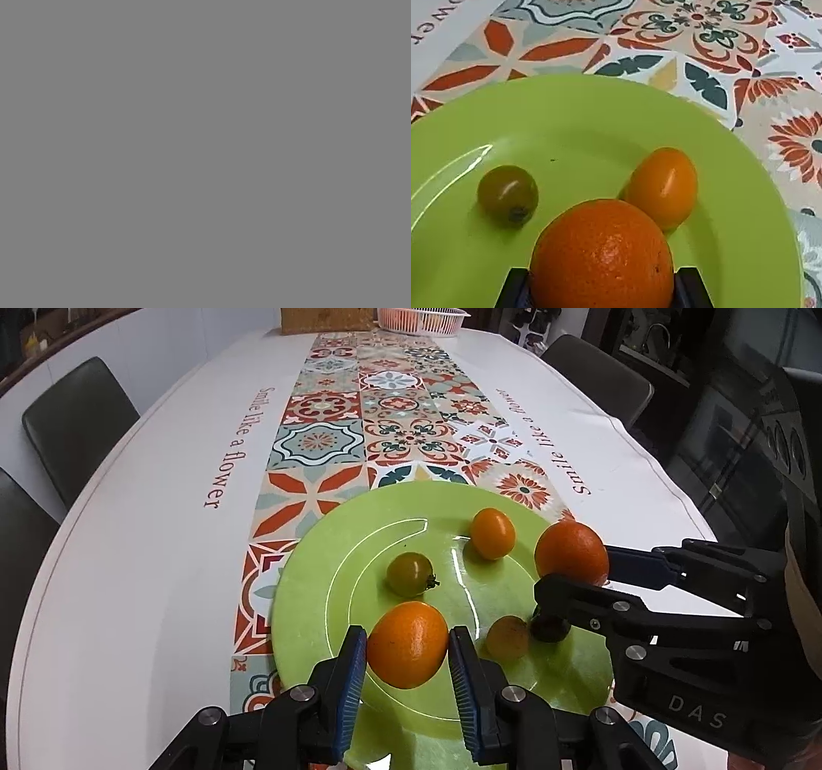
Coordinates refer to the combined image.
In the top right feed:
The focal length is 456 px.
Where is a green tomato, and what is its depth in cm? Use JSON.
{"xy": [508, 194], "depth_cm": 19.5}
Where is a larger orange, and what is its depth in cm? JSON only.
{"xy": [600, 274], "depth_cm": 10.3}
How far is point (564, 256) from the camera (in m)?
0.107
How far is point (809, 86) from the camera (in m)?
0.260
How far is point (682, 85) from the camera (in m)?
0.265
